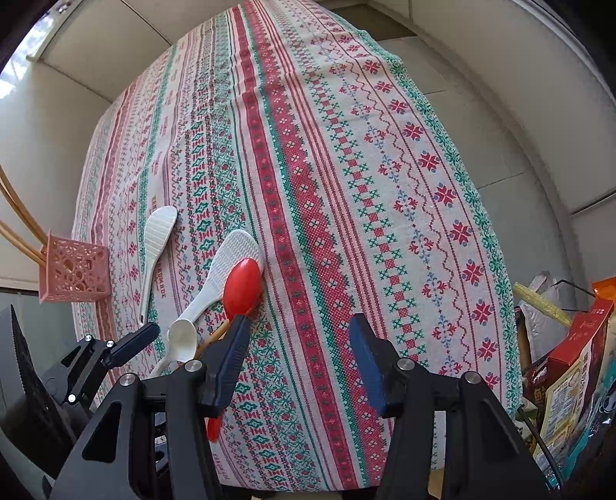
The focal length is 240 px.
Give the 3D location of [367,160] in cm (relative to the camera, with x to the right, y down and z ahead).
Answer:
(5.0, -7.4, 16.2)

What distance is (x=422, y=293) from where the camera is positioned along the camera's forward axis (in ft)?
0.468

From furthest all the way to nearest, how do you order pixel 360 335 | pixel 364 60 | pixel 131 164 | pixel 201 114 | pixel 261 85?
1. pixel 131 164
2. pixel 201 114
3. pixel 261 85
4. pixel 364 60
5. pixel 360 335

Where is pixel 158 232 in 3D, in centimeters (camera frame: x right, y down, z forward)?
(-14.1, -2.7, 20.3)

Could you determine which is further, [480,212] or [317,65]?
[317,65]

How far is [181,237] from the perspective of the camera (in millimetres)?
206

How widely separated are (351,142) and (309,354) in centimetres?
16.3

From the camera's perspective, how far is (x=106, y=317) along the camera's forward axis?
0.240m

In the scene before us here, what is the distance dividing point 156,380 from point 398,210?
0.169m

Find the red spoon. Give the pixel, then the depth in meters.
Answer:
[242, 284], 0.166 meters

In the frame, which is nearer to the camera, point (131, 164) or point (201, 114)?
point (201, 114)

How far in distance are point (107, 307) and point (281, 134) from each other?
0.310 metres

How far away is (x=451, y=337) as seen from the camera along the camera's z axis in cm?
13.2

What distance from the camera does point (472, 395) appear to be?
0.181 feet

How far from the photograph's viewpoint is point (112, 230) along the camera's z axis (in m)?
0.251

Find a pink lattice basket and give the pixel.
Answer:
[73,273]

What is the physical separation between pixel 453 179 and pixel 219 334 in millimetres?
220

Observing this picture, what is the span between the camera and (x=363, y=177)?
16.2cm

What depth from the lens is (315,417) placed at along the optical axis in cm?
15.3
